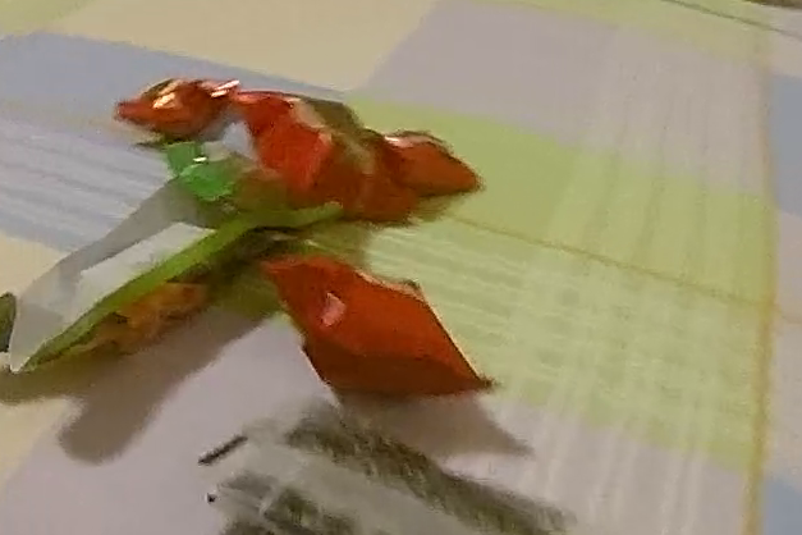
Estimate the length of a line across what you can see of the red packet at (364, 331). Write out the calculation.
True size: about 3.2 cm
Opposite edges: (316, 369), (418, 291)
Size in the image = sqrt((418 - 316)^2 + (369 - 291)^2) = 128 px
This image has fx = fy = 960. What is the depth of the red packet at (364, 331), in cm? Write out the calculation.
Distance from the camera = focal length * true size / size in the image = 960 * 3.2 / 128 = 24.0 cm
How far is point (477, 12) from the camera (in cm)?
47.5
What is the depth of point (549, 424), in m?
0.247
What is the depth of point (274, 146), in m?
0.294
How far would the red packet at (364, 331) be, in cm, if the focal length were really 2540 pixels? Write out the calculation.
Distance from the camera = focal length * true size / size in the image = 2540 * 3.2 / 128 = 63.5 cm
